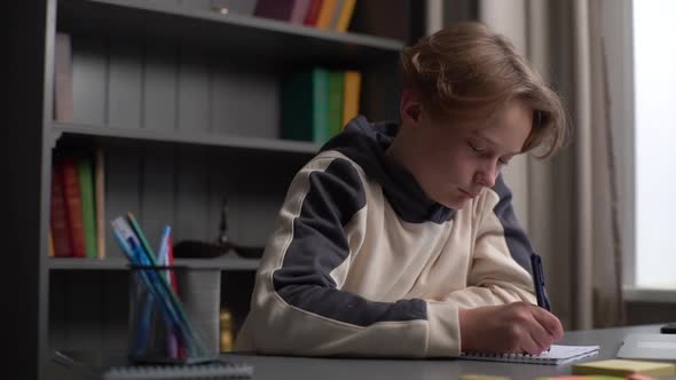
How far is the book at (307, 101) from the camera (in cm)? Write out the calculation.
Edges: (304, 70), (304, 141)
Physical size ≈ 22.1 cm
Size in pixels = 141 - 70 = 71 px
Focal length ≈ 840 px
Depth = focal length * physical size / size in pixels = 840 * 22.1 / 71 = 261.5 cm
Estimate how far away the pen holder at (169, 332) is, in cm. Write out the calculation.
Edges: (172, 267), (172, 363)
Physical size ≈ 8.0 cm
Size in pixels = 363 - 267 = 96 px
Depth = focal length * physical size / size in pixels = 840 * 8.0 / 96 = 70.0 cm
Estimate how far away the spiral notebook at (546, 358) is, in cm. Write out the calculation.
Edges: (461, 355), (595, 354)
Physical size ≈ 15.5 cm
Size in pixels = sqrt((595 - 461)^2 + (355 - 354)^2) = 134 px
Depth = focal length * physical size / size in pixels = 840 * 15.5 / 134 = 97.2 cm
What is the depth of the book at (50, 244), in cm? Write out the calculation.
Edges: (51, 229), (51, 256)
Physical size ≈ 6.9 cm
Size in pixels = 256 - 229 = 27 px
Depth = focal length * physical size / size in pixels = 840 * 6.9 / 27 = 214.7 cm
